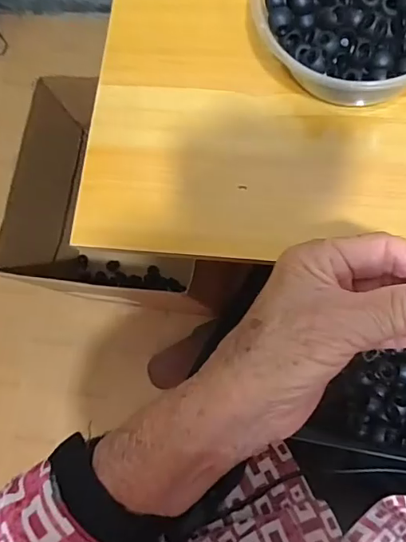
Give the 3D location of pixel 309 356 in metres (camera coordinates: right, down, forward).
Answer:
(0.046, 0.036, 0.197)

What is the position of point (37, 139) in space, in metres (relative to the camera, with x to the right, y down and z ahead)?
(-0.233, -0.189, 0.726)

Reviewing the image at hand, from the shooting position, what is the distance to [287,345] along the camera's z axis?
0.651ft

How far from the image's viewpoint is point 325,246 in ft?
0.745

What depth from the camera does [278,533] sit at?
0.311m

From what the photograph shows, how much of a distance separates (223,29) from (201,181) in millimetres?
126

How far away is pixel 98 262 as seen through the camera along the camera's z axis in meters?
0.902

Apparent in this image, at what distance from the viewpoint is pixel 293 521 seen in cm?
31.2

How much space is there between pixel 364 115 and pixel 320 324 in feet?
0.668

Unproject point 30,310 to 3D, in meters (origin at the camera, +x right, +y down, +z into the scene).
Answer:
(-0.311, 0.073, 0.927)

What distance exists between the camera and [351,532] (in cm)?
30.1

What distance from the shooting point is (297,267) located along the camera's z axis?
0.735 ft

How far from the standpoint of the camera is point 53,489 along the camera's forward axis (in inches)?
9.67

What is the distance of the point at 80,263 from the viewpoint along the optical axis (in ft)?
2.928

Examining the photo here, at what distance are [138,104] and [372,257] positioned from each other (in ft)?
0.732

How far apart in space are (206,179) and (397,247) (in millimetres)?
166
